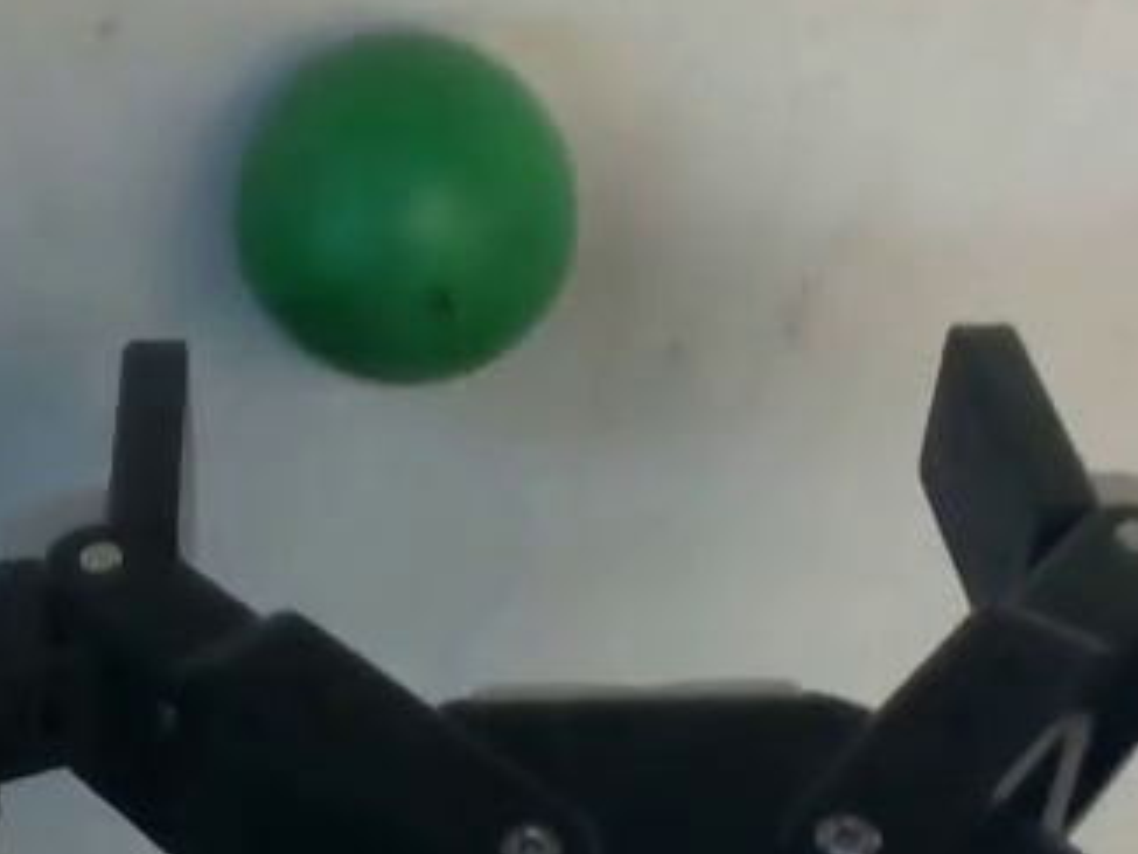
- narrower than 24 mm, the ball?
[A] Yes
[B] No
- [B]
- i need the depth for the ball
[A] 172 mm
[B] 267 mm
[C] 415 mm
- [B]
